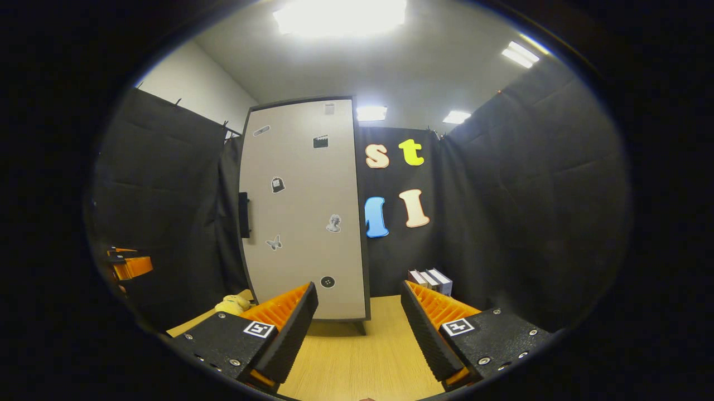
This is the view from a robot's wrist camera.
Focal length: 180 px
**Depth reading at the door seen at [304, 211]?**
about 15.6cm

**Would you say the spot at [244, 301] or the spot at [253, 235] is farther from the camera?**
the spot at [244, 301]

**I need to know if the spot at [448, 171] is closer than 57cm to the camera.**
yes

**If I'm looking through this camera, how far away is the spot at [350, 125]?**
about 16.0cm

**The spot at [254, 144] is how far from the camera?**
about 15.6cm

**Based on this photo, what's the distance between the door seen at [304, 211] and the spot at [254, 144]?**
about 10.0cm

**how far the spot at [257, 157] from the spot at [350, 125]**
about 10.0cm

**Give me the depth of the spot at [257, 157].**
about 15.6cm

